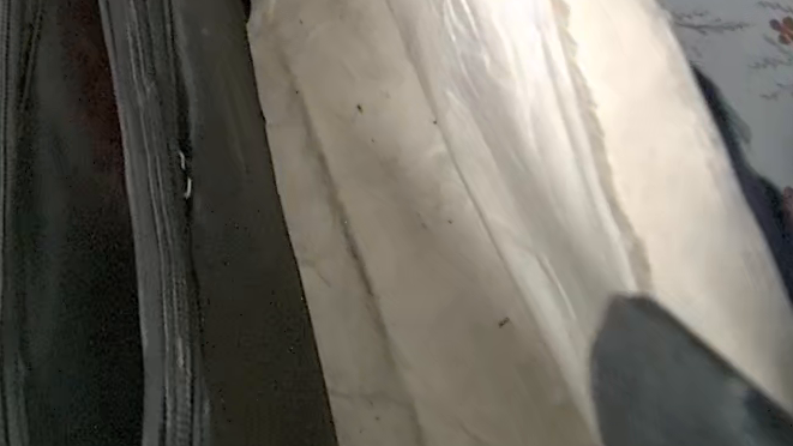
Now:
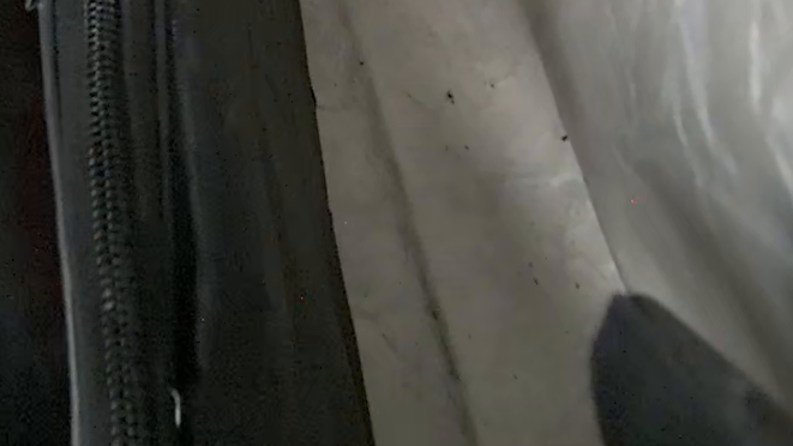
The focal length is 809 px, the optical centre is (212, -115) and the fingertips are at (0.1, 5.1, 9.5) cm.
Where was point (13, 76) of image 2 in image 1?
[77, 32]
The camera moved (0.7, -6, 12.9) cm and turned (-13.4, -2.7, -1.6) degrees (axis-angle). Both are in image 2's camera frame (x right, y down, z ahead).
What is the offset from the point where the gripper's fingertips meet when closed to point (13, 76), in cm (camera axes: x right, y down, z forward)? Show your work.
In image 1: (77, 32)
Lens distortion: small
With the camera's turn undone = (77, 32) rotated by (13.4, 2.7, 1.6) degrees = (116, -162)
Shift in y = -162 − 76 = -238 px
Pixels from centre = -162 − (-115) = -47 px
Depth = (focal length × move down − pixels from centre × move ahead) / shift = (809 × (-6) − (-47) × 12.9) / (-238) = (-4854 − (-606.3)) / (-238) = -4247.7 / (-238) = 17.8 cm
Right of the camera ≈ -4.4 cm
Down from the camera ≈ 3.9 cm
From the fingertips = (right, down, depth) − fingertips = (-4.4, 3.9, 17.8) − (0.1, 5.1, 9.5) = (-4.5, -1.2, 8.3) cm
Between the fingers? no
